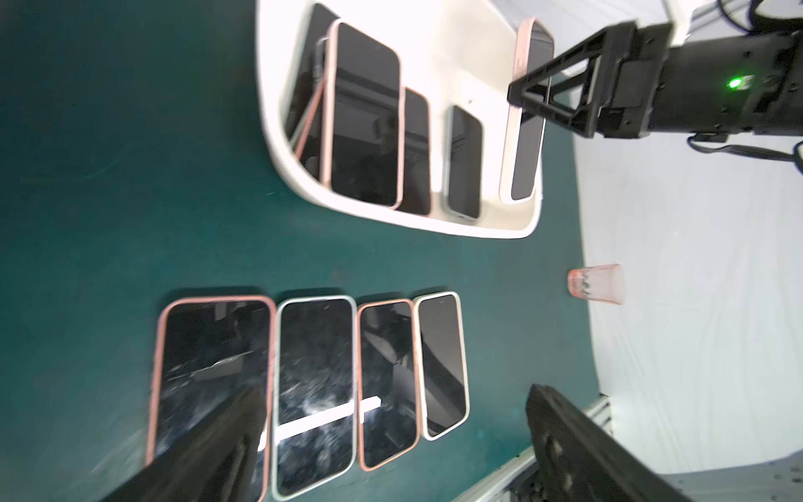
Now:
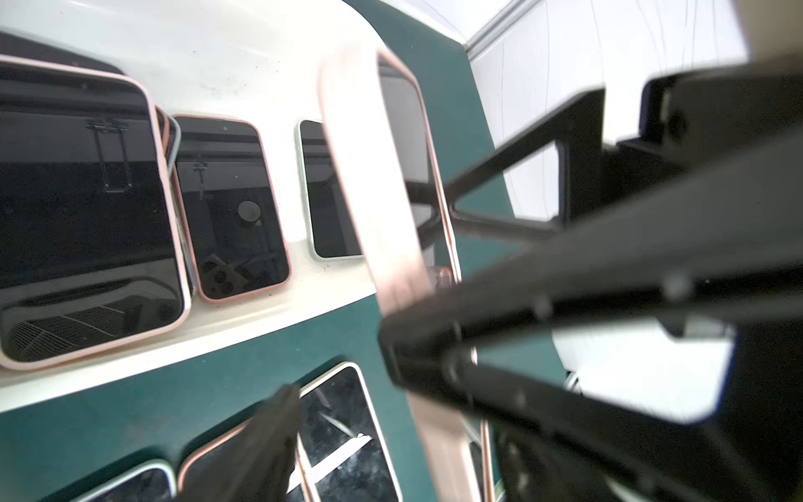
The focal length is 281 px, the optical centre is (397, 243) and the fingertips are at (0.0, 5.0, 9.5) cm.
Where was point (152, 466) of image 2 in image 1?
[344, 297]
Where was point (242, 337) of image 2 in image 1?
[415, 225]
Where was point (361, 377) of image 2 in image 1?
[458, 304]
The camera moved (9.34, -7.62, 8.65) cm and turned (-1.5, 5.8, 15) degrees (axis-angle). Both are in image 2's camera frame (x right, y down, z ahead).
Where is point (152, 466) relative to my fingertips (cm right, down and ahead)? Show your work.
Match in image 1: (344, 297)
Lens distortion: small
Corrected for the turn = (344, 297) rotated by (1.5, -5.8, -15) degrees = (330, 306)
Shift in x = 330 - 152 = 178 px
Pixels from centre = 330 - 397 = -67 px
Depth = (focal length * move right - pixels from centre * move ahead) / shift = (281 * 9.34 - (-67) * 8.65) / 178 = (2624.54 - (-579.55)) / 178 = 3204.09 / 178 = 18.0 cm
Right of the camera ≈ -15.7 cm
Down from the camera ≈ 13.4 cm
Offset = (right, down, depth) - fingertips = (-15.7, 13.4, 18.0) - (0.0, 5.0, 9.5) = (-15.7, 8.4, 8.5) cm
Would closing now pinch that exact spot? no
